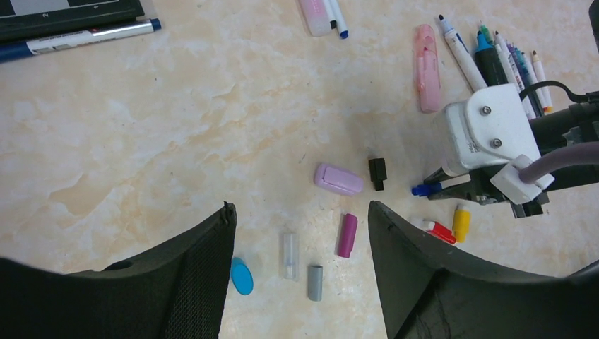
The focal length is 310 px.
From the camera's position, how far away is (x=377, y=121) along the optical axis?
33.4 centimetres

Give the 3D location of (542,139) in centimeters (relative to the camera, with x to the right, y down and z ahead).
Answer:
(17.1, -2.2, 21.7)

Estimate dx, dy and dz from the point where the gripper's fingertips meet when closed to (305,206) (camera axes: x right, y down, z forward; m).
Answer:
(0.001, 0.016, 0.147)

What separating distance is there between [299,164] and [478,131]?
6.53 inches

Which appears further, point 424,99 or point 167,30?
point 424,99

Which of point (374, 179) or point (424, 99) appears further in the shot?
point (424, 99)

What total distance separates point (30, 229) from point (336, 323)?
265mm

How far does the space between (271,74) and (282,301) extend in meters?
0.217

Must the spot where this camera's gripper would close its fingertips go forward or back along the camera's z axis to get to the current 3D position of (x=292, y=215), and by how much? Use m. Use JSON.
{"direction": "forward", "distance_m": 0.142}

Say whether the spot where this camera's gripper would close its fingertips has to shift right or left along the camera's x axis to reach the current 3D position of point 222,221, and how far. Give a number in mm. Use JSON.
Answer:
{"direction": "left", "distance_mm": 32}

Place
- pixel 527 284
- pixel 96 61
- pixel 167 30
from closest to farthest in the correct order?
pixel 527 284 < pixel 96 61 < pixel 167 30

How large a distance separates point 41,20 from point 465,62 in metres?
0.424

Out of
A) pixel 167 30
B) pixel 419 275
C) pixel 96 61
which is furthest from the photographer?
pixel 167 30

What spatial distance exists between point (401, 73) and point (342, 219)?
185mm

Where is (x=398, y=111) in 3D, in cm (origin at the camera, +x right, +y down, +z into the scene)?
(10.6, -6.6, 34.5)

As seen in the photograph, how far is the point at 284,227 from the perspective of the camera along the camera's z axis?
28.7 cm

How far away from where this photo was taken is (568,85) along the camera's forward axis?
441mm

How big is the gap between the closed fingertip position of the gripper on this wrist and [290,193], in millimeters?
145

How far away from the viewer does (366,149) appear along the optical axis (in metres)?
0.325

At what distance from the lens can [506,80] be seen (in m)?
0.392

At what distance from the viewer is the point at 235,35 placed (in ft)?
0.983

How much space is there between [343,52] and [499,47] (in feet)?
0.740

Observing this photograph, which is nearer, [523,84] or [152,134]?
[152,134]

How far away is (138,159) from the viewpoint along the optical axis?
0.845ft

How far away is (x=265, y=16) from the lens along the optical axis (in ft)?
1.025

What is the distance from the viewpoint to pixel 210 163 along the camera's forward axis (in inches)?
10.84

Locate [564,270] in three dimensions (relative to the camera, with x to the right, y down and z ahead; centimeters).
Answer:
(33.2, 12.9, 38.7)
